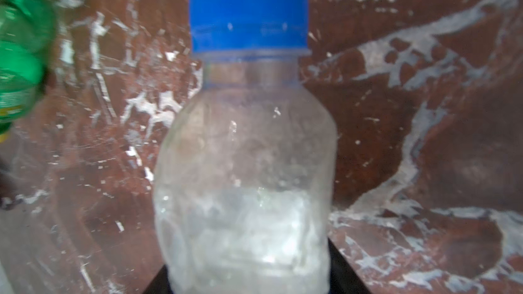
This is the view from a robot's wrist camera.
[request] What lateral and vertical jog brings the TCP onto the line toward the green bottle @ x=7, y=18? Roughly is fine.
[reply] 171mm to the left; 82mm up
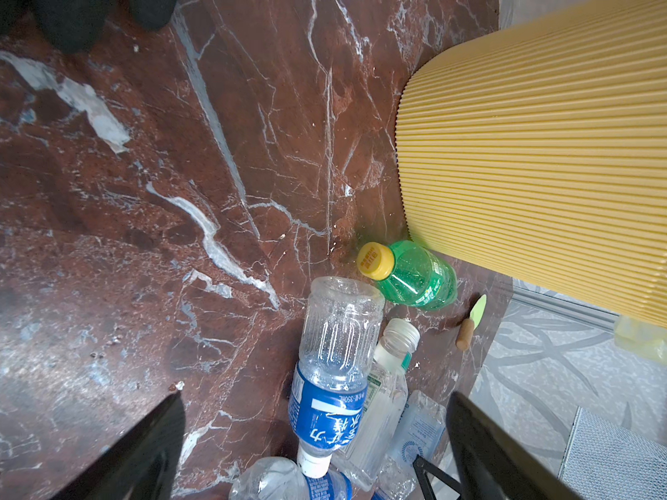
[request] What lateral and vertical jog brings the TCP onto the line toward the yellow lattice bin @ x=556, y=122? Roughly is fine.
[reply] 166mm to the right; 74mm up
